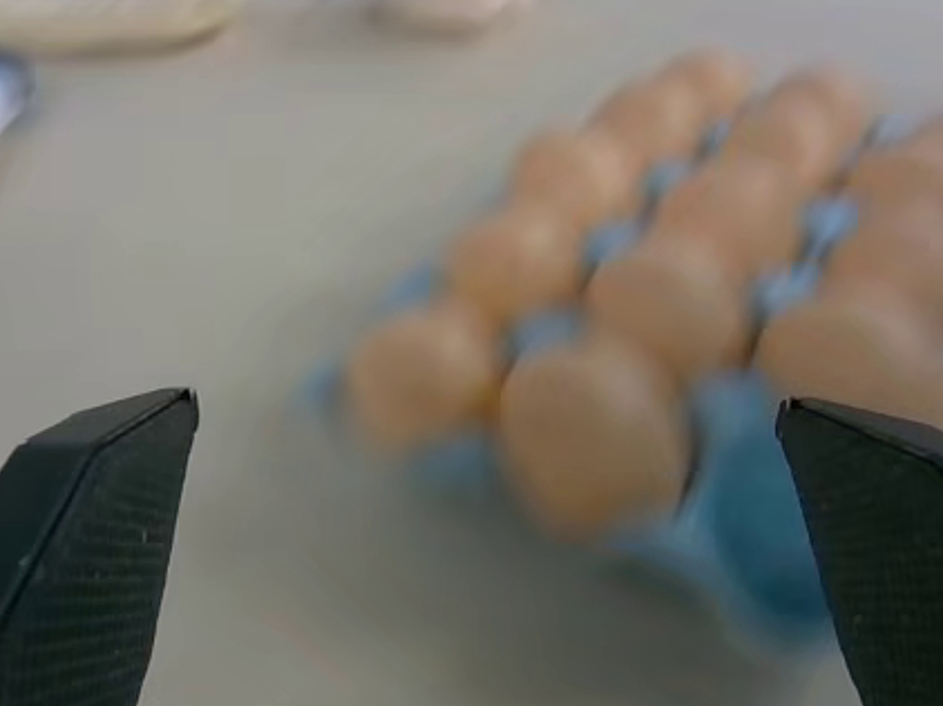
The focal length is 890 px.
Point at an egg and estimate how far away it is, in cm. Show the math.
Pixel: (595, 447)
Opposite edges: (502, 462), (680, 407)
Size in the image = sqrt((680 - 502)^2 + (462 - 407)^2) = 186 px
Actual size ≈ 3.8 cm
Distance from the camera = focal length * actual size / size in the image = 890 * 3.8 / 186 = 18.2 cm
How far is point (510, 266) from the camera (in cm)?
22.2
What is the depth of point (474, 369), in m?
0.194
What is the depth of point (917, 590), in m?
0.076
